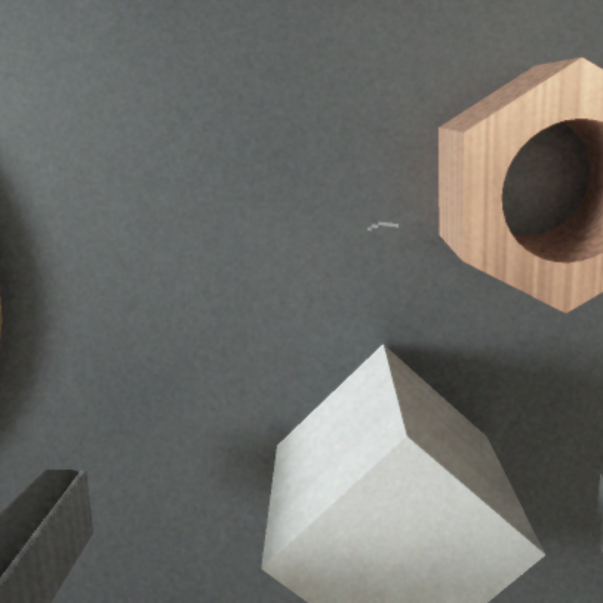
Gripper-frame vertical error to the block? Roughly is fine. 1 cm up
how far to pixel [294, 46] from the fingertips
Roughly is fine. 8 cm
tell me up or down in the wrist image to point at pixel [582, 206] Up
